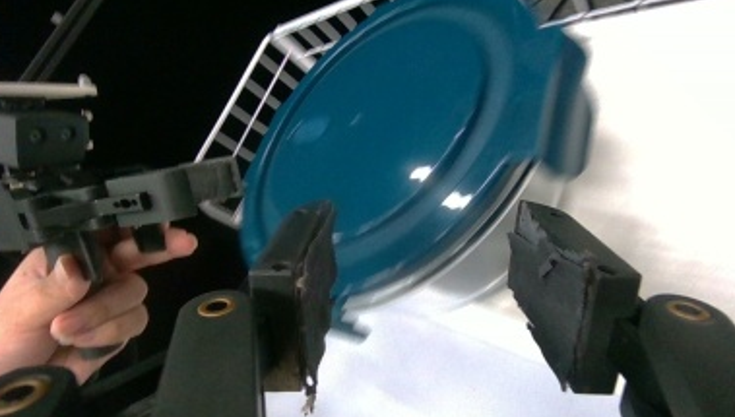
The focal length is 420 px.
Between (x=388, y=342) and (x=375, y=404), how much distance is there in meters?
0.062

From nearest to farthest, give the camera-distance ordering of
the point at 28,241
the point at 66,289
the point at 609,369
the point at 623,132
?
the point at 609,369 < the point at 28,241 < the point at 66,289 < the point at 623,132

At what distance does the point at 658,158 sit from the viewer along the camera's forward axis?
0.339 meters

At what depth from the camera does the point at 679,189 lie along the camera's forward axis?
31.5 centimetres

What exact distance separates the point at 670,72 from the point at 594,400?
29.4 centimetres

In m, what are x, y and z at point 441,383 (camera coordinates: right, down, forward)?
(0.068, 0.161, 0.384)

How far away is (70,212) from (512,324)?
31.9 cm

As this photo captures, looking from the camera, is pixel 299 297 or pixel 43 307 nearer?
pixel 299 297

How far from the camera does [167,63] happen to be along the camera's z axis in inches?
42.71

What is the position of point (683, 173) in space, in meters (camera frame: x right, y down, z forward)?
(0.247, -0.027, 0.320)

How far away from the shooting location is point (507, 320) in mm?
356

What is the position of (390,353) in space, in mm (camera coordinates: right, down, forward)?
(24, 151, 434)

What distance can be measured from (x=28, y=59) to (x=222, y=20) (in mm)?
444

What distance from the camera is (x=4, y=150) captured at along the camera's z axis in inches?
9.22

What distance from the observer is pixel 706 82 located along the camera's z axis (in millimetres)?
346

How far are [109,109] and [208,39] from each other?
30.9 centimetres

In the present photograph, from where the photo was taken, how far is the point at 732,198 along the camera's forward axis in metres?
0.289

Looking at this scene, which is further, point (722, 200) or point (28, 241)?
point (722, 200)

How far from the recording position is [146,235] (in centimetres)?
26.9

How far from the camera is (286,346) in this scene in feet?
0.254

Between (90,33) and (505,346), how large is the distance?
109.7 cm

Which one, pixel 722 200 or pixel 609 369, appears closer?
pixel 609 369

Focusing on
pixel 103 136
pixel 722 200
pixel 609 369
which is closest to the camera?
pixel 609 369
